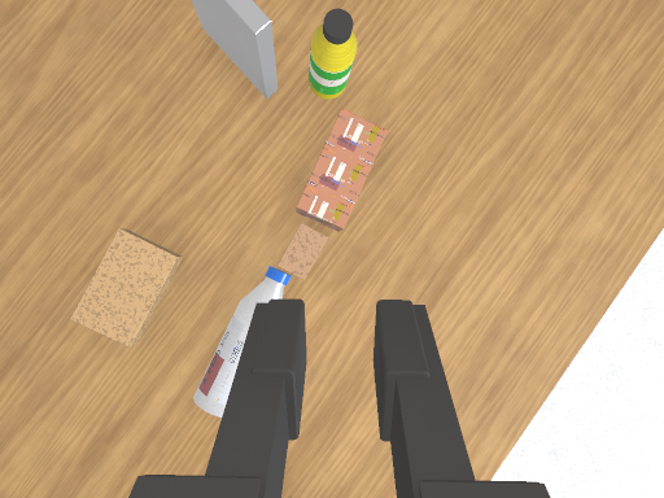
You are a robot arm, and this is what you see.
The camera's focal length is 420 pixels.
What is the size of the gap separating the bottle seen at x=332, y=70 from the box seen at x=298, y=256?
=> Roughly 176 mm
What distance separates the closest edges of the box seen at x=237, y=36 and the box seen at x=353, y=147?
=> Roughly 88 mm
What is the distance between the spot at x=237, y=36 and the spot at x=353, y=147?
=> Roughly 171 mm
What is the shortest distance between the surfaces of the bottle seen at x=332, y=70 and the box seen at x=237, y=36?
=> Roughly 41 mm
